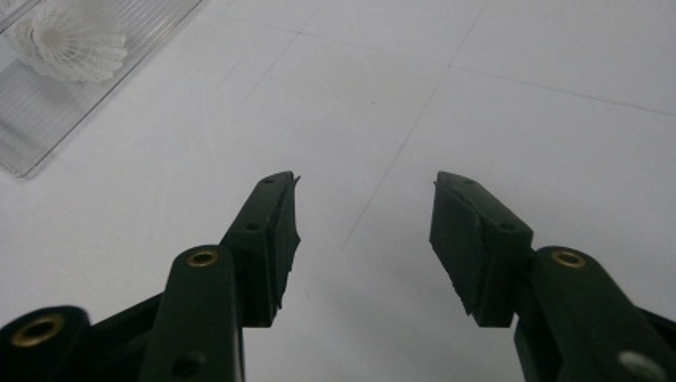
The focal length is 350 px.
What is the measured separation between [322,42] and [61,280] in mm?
231

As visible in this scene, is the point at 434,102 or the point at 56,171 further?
the point at 56,171

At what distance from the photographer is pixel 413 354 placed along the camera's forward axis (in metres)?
0.146

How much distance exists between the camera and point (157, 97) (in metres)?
0.268

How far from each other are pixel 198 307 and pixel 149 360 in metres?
0.011

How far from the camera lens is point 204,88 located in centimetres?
26.0

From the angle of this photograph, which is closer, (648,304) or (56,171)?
(648,304)

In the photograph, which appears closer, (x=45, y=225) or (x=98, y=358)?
(x=98, y=358)

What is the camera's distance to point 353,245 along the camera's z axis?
174 mm

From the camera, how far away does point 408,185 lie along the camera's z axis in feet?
0.603

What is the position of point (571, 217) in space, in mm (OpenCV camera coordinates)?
(108, 12, 158)

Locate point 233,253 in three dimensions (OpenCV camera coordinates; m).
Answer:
(-0.022, 0.013, 0.075)

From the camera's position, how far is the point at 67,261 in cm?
21.0

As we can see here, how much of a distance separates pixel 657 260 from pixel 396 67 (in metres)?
0.168

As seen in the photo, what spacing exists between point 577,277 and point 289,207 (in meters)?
0.068

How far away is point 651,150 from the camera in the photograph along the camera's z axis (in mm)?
165

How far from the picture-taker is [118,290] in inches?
7.57

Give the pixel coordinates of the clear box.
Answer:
(48, 102)
